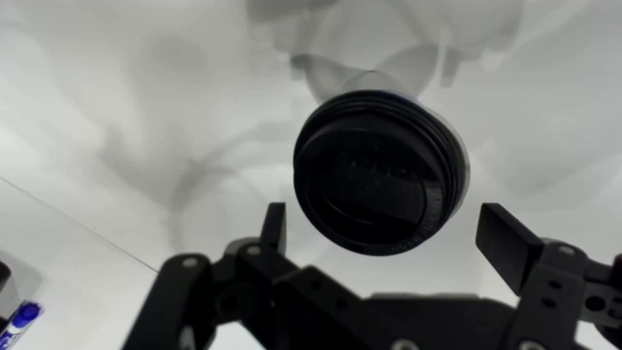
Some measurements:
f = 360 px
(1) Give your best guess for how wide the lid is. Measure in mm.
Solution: 75 mm.
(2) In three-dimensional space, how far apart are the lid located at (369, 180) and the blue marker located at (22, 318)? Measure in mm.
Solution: 407 mm.
